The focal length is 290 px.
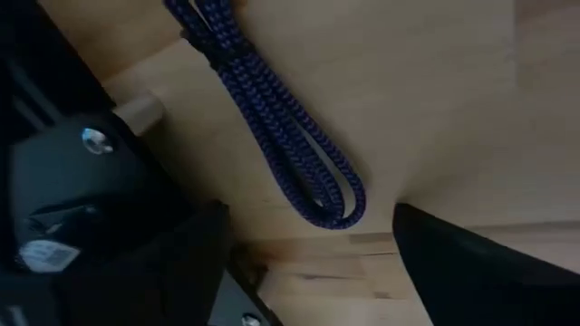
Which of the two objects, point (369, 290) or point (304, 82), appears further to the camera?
point (369, 290)

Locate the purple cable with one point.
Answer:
[272, 118]

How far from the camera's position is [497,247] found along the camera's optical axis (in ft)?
0.233

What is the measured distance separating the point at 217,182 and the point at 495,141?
9.0 cm

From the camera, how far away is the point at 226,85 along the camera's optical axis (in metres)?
0.080

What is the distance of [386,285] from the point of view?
122 mm

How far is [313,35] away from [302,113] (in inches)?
0.80

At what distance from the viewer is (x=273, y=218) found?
0.384 feet

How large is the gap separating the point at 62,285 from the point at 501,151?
91 millimetres

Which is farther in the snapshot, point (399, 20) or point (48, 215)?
point (48, 215)

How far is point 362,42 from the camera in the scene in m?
0.067

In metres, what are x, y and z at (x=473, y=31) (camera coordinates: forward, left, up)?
(0.060, -0.037, 0.028)

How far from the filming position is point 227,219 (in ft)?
0.328

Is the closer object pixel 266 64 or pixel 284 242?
pixel 266 64

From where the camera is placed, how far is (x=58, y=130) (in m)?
0.078

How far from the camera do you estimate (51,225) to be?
9.7 cm

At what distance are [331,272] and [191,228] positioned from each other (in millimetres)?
73

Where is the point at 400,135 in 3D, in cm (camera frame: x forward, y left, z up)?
(7.9, -2.9, 0.8)
